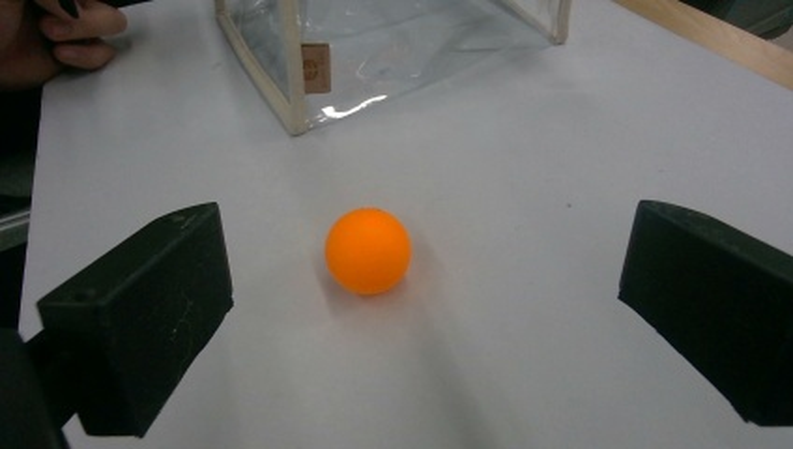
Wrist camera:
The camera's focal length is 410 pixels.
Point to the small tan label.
315,70
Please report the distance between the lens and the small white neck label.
There isn't a small white neck label in this view.
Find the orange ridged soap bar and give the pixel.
No orange ridged soap bar in view, so I can't say.
